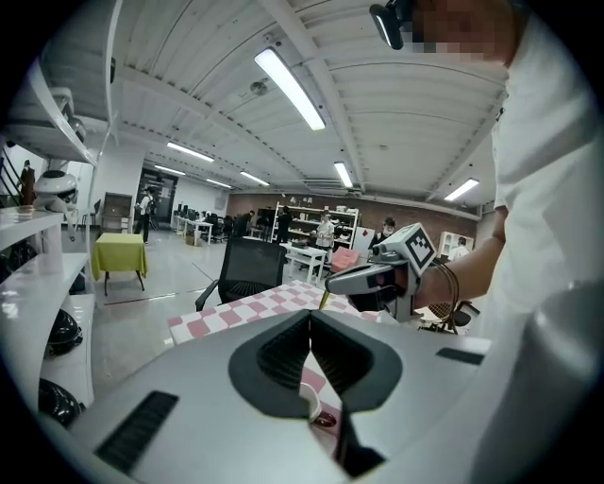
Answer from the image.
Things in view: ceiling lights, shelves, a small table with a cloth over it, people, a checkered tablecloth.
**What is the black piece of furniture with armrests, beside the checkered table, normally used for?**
Sitting on

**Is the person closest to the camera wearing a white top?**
Yes, it's white.

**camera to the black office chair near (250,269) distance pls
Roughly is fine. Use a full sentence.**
From the viewpoint of this photo, the black office chair near (250,269) is 1.1 metres away.

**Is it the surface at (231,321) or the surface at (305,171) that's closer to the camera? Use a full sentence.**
Of the surface at (231,321) and the surface at (305,171), the one in front from the camera's view is the surface at (231,321).

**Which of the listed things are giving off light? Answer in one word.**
Lights

